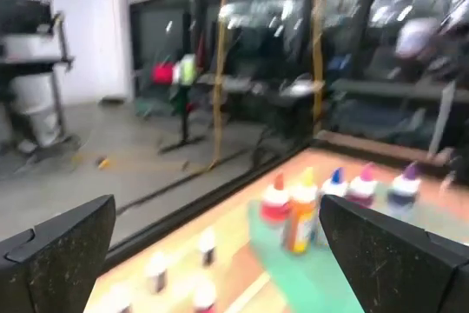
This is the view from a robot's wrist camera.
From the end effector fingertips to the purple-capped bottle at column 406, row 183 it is 396 millimetres.
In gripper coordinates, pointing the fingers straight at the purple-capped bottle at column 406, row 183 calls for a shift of 282 millimetres to the right and 108 millimetres down.
